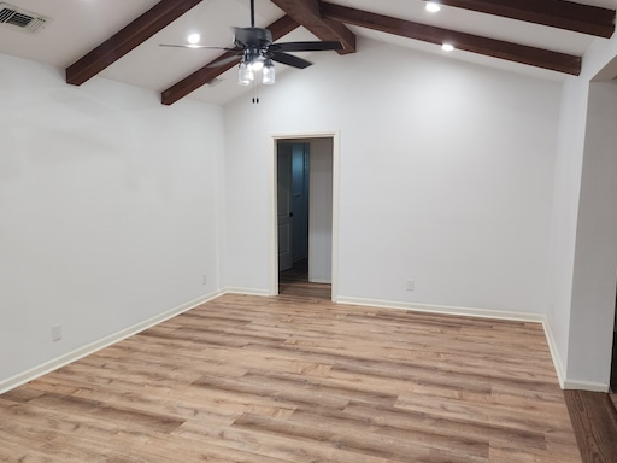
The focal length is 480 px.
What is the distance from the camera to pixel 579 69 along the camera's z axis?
3.84 metres

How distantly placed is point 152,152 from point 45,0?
2080 millimetres

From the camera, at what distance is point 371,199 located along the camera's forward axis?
577 centimetres

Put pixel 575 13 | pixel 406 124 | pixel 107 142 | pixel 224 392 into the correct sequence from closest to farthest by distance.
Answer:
pixel 575 13 < pixel 224 392 < pixel 107 142 < pixel 406 124

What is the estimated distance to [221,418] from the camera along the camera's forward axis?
121 inches

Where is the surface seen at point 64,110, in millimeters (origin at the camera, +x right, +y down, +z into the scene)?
(-2017, -999, 3914)

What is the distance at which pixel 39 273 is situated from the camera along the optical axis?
12.1 ft

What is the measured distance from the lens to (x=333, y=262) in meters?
5.98

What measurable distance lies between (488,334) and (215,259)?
342cm

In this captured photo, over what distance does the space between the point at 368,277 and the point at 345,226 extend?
2.26ft

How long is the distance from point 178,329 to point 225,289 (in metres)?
1.64

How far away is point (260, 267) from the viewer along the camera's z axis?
6403mm

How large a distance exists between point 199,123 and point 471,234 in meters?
3.43

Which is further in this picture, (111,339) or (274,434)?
(111,339)

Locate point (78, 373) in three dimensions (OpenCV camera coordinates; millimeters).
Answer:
(-1864, 1150, 3798)

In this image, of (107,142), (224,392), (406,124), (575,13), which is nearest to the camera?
(575,13)

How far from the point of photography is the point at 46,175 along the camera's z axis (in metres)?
3.74

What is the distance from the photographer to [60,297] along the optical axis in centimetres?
391

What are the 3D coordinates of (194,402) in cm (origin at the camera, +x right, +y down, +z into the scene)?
(-80, 120, 332)

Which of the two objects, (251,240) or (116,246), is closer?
(116,246)

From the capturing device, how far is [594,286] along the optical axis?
139 inches

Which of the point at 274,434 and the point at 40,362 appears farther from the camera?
the point at 40,362

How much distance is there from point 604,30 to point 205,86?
12.9 feet
